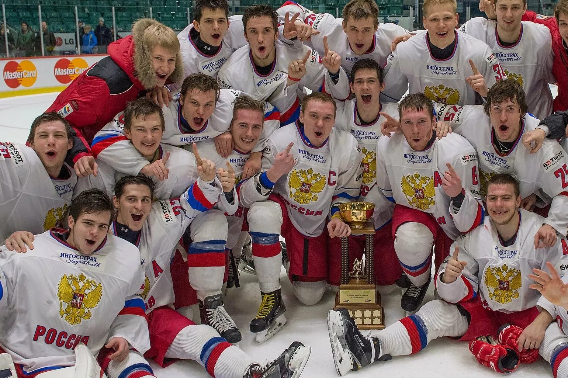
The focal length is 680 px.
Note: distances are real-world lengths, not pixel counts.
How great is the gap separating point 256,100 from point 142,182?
1.28m

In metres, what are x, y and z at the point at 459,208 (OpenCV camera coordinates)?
(0.92, 0.10, 3.46)

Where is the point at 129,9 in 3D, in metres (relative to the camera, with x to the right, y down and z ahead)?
(-3.56, -4.22, 16.39)

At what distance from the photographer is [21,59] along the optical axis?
14971 mm

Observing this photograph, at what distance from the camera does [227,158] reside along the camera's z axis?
4.06 metres

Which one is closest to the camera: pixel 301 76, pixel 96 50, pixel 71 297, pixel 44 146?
pixel 71 297

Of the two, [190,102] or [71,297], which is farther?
[190,102]

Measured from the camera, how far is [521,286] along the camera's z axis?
126 inches

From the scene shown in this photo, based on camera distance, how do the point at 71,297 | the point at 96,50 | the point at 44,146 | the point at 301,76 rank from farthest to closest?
1. the point at 96,50
2. the point at 301,76
3. the point at 44,146
4. the point at 71,297

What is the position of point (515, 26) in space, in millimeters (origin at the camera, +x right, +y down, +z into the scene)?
(1449, -1024, 4088)

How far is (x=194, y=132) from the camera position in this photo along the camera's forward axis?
161 inches

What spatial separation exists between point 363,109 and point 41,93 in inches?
503

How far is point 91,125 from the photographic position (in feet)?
13.5

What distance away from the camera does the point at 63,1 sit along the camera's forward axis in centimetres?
1847

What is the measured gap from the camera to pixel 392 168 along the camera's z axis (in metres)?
3.92

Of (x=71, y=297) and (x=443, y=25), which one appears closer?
(x=71, y=297)

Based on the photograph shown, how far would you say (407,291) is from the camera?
3985mm

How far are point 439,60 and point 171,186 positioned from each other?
1807 millimetres

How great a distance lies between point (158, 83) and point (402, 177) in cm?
152

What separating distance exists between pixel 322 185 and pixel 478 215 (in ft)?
3.21

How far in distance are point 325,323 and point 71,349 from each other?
1.44m

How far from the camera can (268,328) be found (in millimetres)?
3680

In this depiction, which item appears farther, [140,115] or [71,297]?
[140,115]
